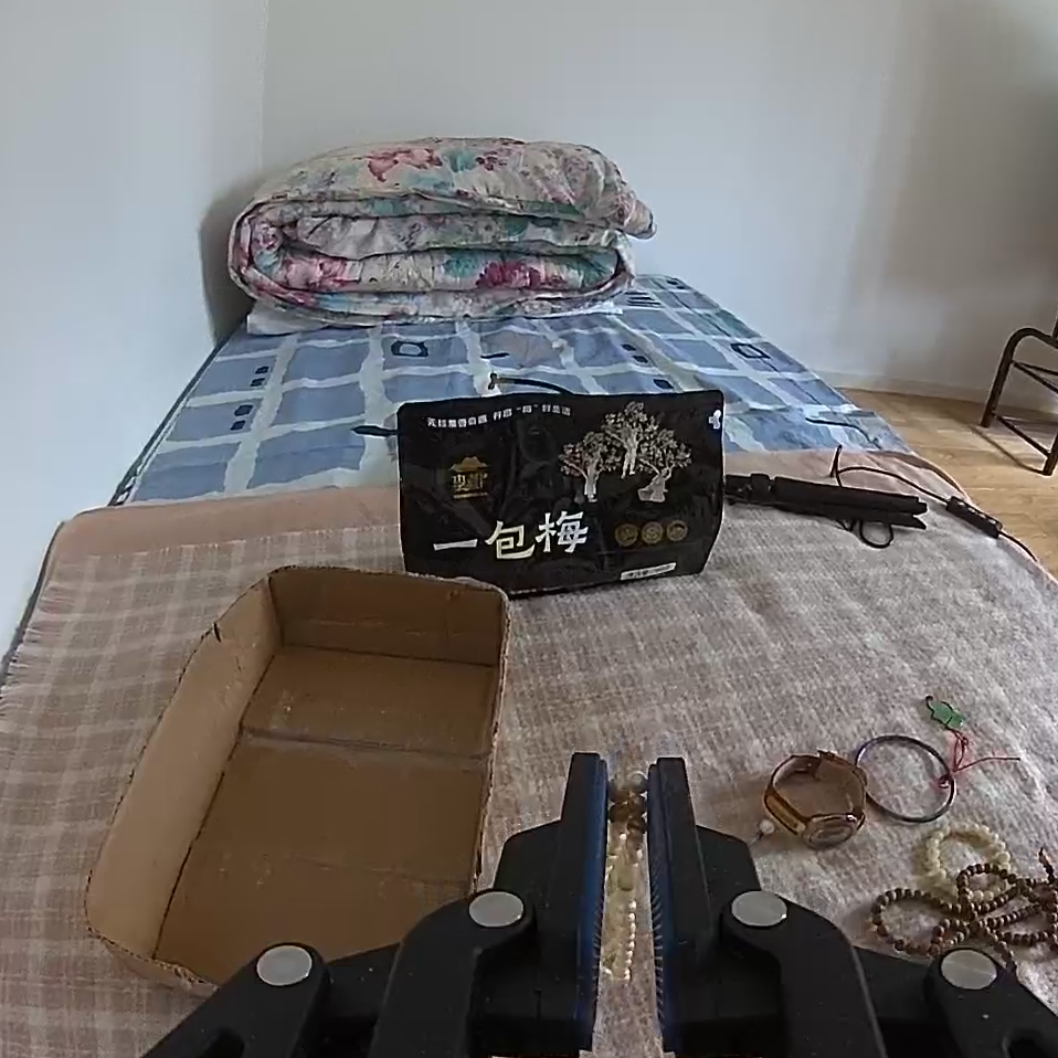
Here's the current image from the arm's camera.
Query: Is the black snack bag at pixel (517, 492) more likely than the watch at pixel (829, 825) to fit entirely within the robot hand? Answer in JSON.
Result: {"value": "no"}
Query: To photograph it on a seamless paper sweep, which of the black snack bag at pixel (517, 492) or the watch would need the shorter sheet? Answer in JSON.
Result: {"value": "the watch"}
